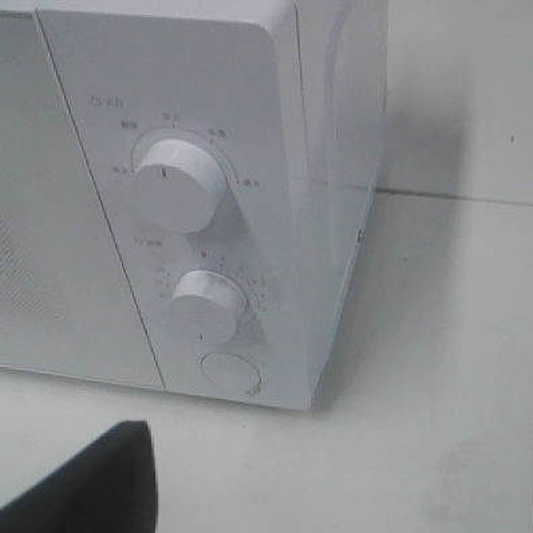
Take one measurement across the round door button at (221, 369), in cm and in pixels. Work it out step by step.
Actual size ≈ 3.4 cm
Endpoints: (201, 363), (258, 382)
Apparent size = √((258 − 201)² + (382 − 363)²) = 60 px
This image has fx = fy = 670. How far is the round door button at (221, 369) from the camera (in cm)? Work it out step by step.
Depth = focal length × actual size / apparent size = 670 × 3.4 / 60 = 38.0 cm
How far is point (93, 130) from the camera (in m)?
0.283
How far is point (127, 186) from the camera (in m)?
0.300
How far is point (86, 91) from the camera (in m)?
0.270
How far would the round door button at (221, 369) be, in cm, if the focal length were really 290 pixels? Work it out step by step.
Depth = focal length × actual size / apparent size = 290 × 3.4 / 60 = 16.4 cm
